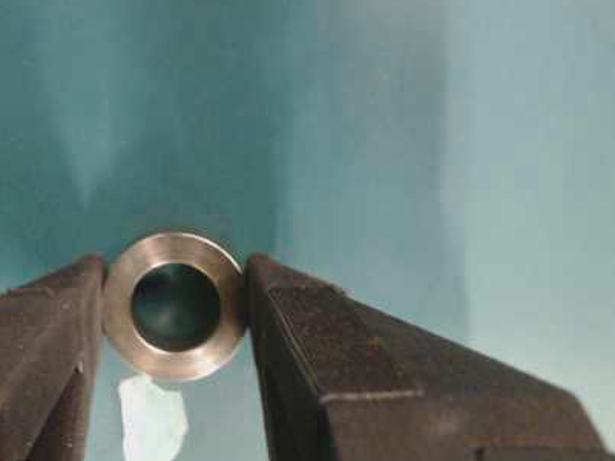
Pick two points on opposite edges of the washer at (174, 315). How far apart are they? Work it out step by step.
Actual span ≈ 2.6 cm
Opposite edges: (174, 233), (174, 380)
Span in pixels = 380 - 233 = 147 px
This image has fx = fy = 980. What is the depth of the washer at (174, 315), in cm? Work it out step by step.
Depth = focal length * actual span / span in pixels = 980 * 2.6 / 147 = 17.3 cm
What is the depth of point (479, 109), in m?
0.165
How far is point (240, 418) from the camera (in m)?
0.173
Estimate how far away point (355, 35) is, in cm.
16.3
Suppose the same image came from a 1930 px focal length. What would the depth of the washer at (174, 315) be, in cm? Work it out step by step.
Depth = focal length * actual span / span in pixels = 1930 * 2.6 / 147 = 34.1 cm
